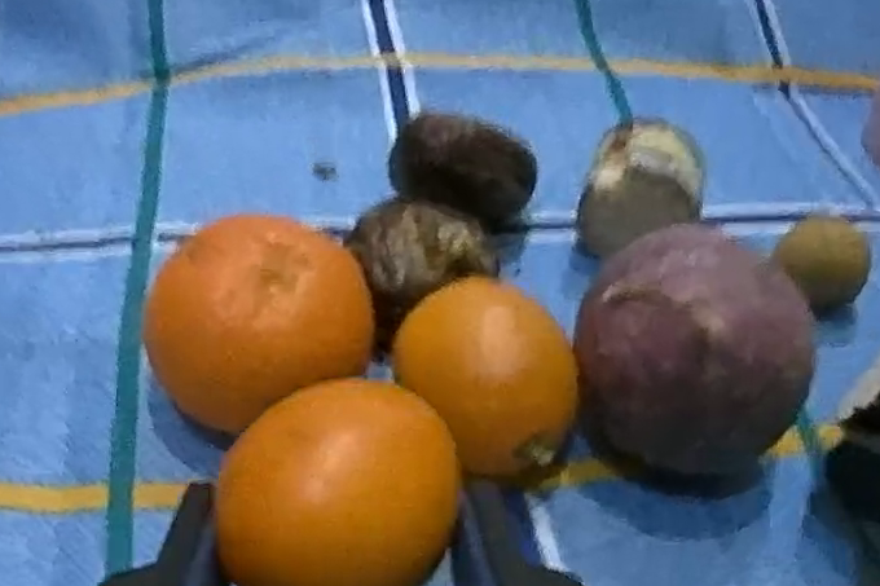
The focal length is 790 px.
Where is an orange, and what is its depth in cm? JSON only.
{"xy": [259, 307], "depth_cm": 14.5}
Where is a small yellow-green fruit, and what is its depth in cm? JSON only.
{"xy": [827, 255], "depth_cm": 18.0}
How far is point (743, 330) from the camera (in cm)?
12.6
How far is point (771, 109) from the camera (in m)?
0.256
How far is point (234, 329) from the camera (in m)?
0.144
